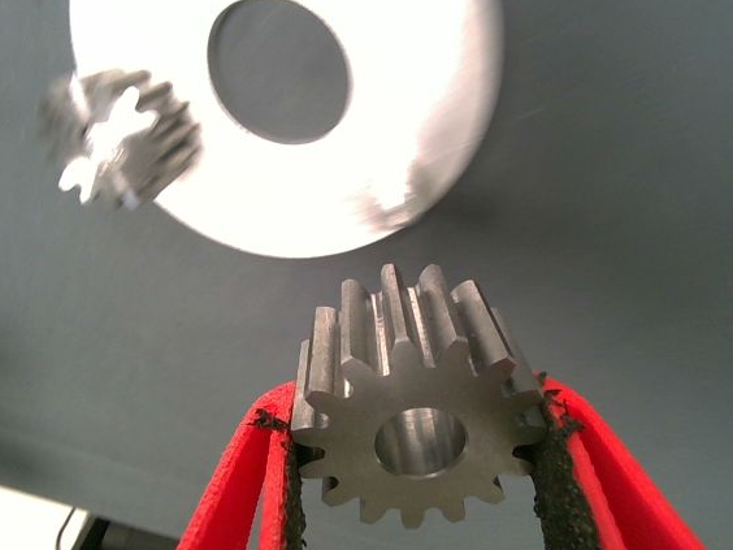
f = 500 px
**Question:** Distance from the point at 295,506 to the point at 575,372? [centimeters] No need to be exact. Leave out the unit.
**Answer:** 19

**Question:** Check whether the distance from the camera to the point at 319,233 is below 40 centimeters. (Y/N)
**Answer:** Y

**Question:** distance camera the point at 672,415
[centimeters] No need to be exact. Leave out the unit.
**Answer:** 24

